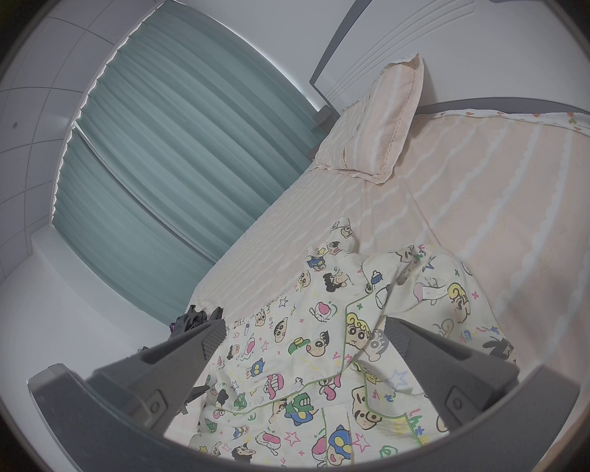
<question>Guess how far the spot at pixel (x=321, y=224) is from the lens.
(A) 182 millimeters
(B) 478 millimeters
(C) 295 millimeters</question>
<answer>(B)</answer>
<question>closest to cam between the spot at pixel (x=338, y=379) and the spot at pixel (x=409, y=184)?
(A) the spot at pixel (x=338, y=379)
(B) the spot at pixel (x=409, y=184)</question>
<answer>(A)</answer>
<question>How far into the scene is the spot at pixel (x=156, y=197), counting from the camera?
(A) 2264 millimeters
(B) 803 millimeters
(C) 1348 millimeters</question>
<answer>(C)</answer>
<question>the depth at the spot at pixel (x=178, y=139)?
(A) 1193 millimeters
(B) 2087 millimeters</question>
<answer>(A)</answer>
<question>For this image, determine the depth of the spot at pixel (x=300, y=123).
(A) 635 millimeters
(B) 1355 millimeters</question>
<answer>(B)</answer>
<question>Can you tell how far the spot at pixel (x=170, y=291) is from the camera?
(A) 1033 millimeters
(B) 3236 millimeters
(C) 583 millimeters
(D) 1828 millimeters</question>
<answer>(D)</answer>
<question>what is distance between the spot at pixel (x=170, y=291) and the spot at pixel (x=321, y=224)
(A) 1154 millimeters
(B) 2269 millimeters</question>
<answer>(B)</answer>
